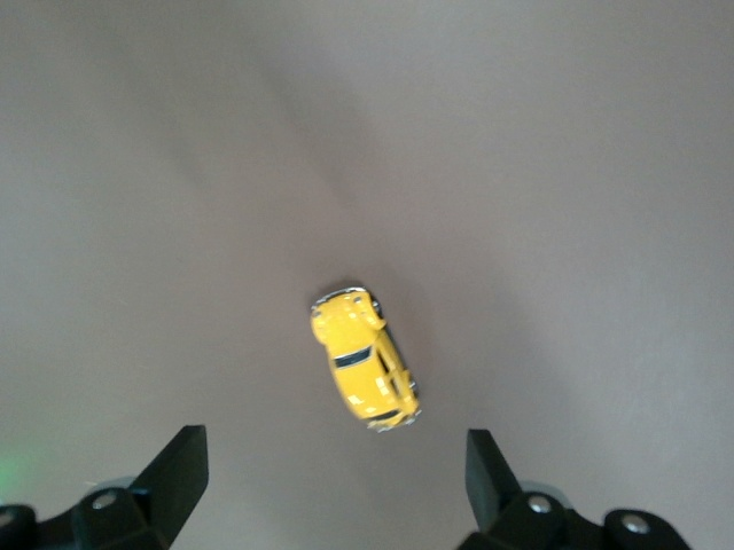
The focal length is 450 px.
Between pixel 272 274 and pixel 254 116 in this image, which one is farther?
pixel 272 274

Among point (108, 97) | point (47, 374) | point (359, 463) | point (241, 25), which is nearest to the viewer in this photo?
point (241, 25)

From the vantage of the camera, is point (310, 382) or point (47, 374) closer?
point (310, 382)

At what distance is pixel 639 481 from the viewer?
0.33 metres

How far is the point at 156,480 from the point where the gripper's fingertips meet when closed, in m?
0.07

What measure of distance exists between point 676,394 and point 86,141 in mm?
450

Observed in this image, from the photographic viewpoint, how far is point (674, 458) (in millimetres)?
317

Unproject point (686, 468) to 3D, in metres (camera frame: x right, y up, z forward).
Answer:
(0.229, -0.139, 0.318)

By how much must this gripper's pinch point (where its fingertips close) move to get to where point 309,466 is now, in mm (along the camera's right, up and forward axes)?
(-40, -100, 206)

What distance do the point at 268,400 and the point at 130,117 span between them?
0.23 meters

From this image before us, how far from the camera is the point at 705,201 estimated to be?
0.26 metres

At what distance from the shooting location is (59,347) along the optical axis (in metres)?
0.37

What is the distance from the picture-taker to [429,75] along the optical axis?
0.27m

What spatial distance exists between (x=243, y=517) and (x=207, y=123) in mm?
337

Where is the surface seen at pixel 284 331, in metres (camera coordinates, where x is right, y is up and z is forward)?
(-0.064, -0.042, 0.336)

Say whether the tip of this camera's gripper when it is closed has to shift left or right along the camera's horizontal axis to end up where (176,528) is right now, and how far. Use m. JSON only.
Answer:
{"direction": "left", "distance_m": 0.045}

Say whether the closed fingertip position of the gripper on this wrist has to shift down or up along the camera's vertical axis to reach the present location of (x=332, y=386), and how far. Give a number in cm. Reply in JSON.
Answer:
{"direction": "down", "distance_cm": 2.6}

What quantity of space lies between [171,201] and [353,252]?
137 mm

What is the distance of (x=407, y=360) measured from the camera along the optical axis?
327 millimetres

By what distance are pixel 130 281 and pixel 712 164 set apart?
40.3cm

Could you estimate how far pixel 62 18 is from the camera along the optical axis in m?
0.29

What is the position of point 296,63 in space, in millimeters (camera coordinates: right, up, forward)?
(-46, 134, 276)

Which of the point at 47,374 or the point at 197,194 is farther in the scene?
the point at 47,374

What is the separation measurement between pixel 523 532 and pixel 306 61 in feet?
0.89

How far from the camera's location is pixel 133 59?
291 mm

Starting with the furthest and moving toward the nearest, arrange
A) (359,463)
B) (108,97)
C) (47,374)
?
1. (47,374)
2. (359,463)
3. (108,97)

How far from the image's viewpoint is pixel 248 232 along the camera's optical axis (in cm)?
31.6
